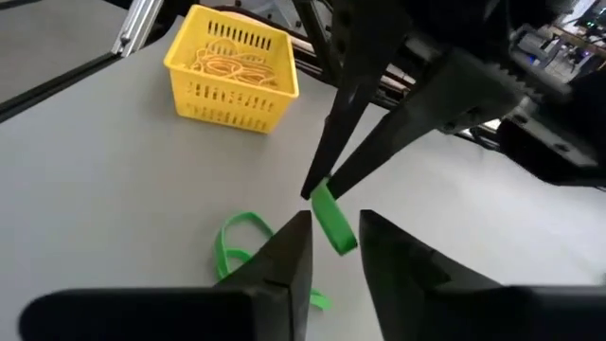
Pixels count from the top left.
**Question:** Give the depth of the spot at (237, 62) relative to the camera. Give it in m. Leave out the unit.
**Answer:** 0.319

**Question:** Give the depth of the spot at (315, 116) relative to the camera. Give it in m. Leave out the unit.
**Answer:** 0.364

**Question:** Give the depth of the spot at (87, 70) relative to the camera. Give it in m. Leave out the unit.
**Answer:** 0.284

